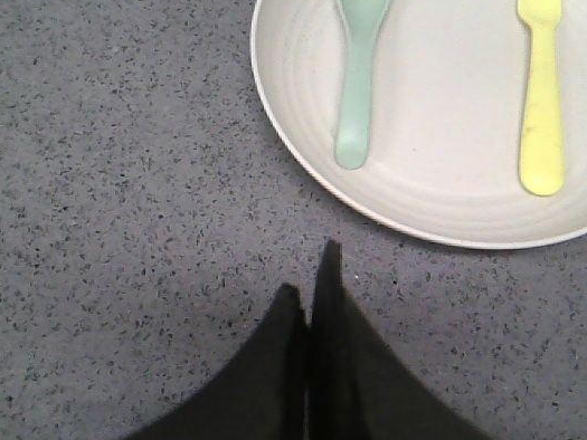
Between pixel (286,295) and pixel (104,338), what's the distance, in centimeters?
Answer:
16.3 cm
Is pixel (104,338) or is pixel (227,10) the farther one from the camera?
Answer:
Pixel (227,10)
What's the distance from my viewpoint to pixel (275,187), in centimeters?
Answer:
28.3 cm
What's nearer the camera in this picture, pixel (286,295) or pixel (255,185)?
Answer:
Pixel (286,295)
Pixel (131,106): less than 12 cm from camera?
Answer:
No
